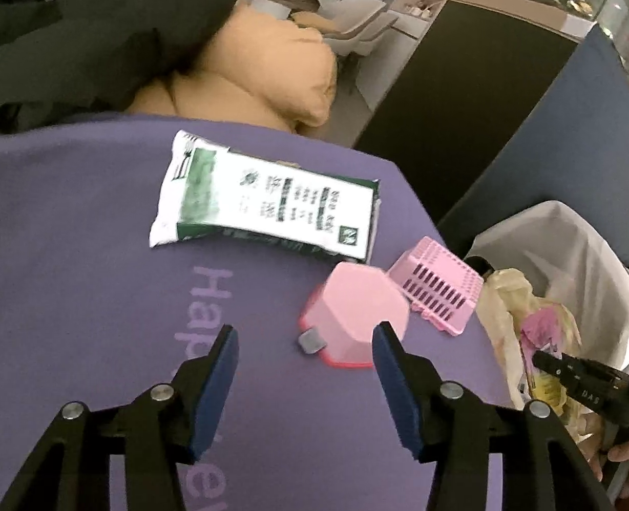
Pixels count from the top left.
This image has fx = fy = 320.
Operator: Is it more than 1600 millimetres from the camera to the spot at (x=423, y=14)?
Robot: yep
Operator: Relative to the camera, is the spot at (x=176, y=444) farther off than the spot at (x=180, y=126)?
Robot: nope
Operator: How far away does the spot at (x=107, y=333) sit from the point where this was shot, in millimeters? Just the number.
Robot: 143
